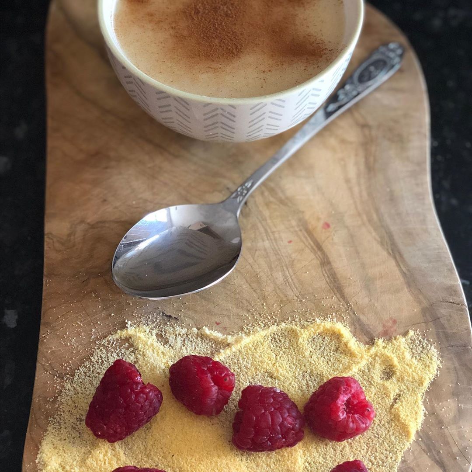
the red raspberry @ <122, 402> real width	2.0 centimeters
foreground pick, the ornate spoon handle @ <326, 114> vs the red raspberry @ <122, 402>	the red raspberry
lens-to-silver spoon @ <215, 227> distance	33.0 centimeters
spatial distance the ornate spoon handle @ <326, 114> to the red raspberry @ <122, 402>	14.8 centimeters
